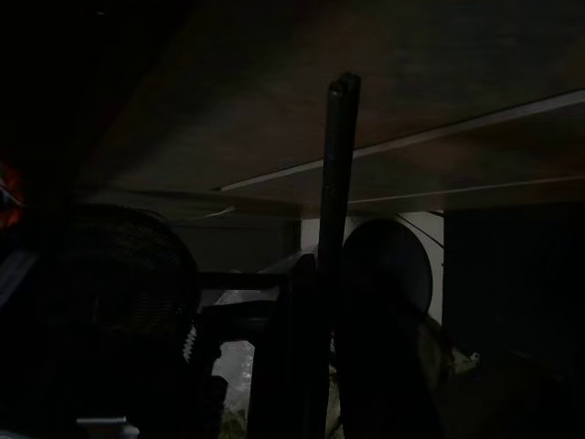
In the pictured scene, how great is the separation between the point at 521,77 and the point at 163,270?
55.1 cm

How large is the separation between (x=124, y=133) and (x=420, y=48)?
0.566ft

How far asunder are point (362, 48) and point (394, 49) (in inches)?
0.44

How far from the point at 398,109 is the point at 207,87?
9.3 cm

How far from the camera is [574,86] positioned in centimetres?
15.8

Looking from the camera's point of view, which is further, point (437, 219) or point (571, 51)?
point (437, 219)

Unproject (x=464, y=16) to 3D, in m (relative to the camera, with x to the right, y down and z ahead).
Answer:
(0.051, -0.058, 0.107)

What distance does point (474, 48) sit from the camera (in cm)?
12.5

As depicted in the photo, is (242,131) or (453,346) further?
(453,346)

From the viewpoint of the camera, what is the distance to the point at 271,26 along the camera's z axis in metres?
0.11

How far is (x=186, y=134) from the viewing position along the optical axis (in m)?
0.22

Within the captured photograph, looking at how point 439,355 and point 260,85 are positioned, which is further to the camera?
point 439,355

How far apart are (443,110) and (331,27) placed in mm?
95

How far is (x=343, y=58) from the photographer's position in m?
0.13

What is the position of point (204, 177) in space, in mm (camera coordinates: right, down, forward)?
(-90, -38, 384)

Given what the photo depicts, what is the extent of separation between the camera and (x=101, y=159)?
28.7cm

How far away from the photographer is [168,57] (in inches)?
5.19

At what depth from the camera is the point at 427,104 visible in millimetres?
177

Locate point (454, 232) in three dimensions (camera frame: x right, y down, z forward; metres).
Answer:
(0.378, 0.043, 0.847)

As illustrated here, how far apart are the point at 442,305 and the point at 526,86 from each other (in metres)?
0.80

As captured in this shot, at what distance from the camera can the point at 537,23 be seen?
111mm

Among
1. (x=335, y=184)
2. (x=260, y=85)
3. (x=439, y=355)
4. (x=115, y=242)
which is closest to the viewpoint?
(x=335, y=184)

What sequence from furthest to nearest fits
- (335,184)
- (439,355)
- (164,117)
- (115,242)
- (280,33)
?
(439,355) → (115,242) → (164,117) → (280,33) → (335,184)
